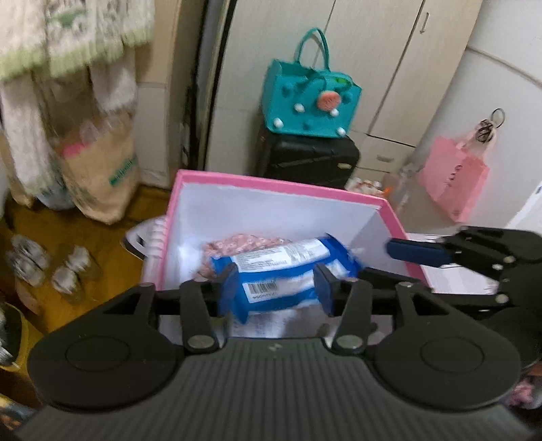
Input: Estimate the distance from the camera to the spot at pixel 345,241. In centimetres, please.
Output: 28.7
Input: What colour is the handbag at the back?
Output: Teal.
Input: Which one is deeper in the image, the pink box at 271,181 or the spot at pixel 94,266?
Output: spot at pixel 94,266
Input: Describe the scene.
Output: A black gripper reaches over an open box with a pink rim, which holds a blue and white packet. Behind it, a handbag sits on something black in front of pale cabinet doors. Shoes and a brown bag are on the left, and a pink bag hangs on the right.
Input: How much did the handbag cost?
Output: Can't tell from the photo.
